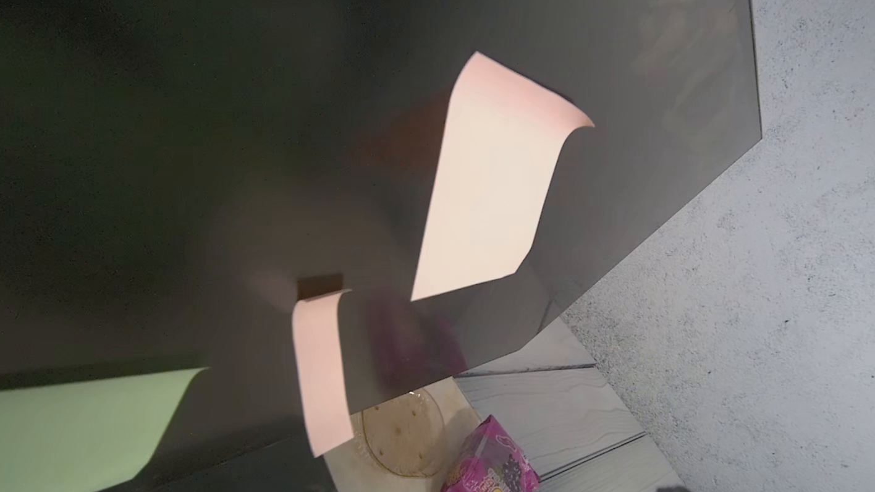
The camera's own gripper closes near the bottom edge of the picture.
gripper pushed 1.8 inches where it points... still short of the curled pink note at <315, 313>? yes
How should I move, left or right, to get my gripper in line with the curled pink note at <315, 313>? left
